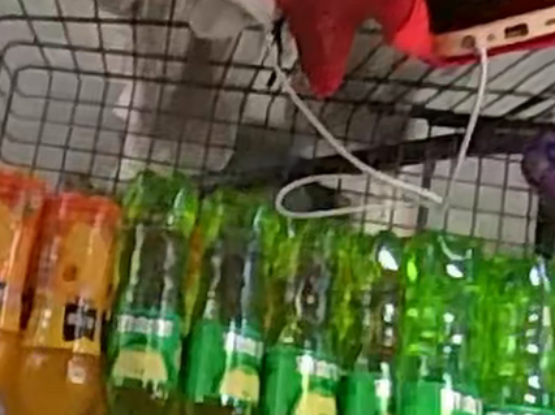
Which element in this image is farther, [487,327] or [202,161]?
[202,161]

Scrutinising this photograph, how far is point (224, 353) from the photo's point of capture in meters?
0.803

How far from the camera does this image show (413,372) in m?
0.785

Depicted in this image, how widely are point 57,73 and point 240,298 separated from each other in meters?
0.272

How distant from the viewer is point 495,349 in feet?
2.640

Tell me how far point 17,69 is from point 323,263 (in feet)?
1.058

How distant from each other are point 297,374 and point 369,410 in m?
0.062

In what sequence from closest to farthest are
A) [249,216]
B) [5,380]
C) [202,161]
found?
[5,380]
[249,216]
[202,161]

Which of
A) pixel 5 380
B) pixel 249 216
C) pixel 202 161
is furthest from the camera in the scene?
pixel 202 161

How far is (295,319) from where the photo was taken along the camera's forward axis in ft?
2.696

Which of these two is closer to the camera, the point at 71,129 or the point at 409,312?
the point at 409,312

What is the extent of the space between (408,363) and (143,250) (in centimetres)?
22.4

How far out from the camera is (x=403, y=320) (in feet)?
2.662

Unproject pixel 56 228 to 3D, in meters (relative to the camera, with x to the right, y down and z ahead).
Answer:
(-0.176, 0.017, 0.804)

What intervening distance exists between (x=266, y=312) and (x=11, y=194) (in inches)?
8.80

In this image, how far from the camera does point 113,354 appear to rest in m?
0.787

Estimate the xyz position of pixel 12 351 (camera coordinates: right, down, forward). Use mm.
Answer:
(-204, 112, 773)

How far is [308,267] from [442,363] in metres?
0.132

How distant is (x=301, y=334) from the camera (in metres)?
0.818

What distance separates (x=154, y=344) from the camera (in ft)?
2.604

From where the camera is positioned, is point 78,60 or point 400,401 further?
point 78,60

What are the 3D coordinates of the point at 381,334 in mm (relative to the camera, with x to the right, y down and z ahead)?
(82, 102, 837)

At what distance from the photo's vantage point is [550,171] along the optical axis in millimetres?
934
